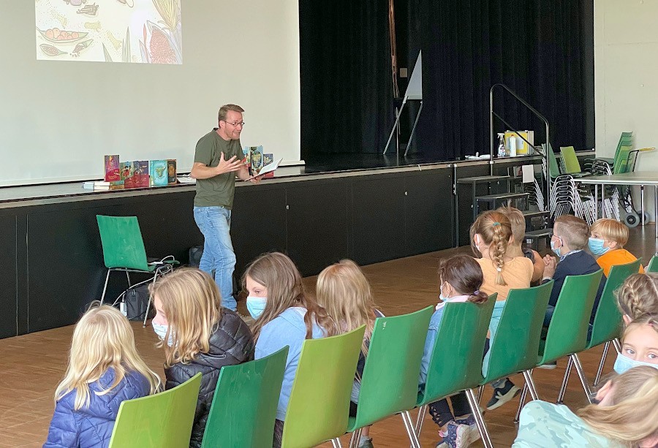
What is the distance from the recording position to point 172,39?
830 cm

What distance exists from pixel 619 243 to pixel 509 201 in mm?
5321

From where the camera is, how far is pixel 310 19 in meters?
12.9

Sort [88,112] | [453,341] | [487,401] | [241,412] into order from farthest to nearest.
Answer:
[88,112] > [487,401] > [453,341] > [241,412]

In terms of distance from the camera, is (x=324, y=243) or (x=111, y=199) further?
(x=324, y=243)

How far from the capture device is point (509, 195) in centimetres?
1007

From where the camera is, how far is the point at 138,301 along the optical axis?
268 inches

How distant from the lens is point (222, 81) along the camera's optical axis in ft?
29.0

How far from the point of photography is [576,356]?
4305 millimetres

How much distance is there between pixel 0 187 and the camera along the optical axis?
6.98 meters

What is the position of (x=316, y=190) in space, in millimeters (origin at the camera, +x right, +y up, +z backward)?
(-123, 323, -8570)

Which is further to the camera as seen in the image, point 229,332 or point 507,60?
point 507,60

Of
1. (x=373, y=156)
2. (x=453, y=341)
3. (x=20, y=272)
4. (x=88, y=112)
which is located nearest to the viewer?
(x=453, y=341)

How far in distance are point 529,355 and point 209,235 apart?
3.39 m

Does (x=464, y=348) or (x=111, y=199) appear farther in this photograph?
(x=111, y=199)

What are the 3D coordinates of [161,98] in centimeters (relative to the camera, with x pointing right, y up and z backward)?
(-154, 116, -823)

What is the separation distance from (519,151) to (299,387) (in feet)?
30.7

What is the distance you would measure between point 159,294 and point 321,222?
19.2 feet

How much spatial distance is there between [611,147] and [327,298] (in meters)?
10.9

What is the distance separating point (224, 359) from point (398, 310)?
409cm

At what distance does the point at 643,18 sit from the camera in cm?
1273

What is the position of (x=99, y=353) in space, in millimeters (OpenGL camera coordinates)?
(-658, -370, -2555)

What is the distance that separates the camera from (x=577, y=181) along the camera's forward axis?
35.0 feet
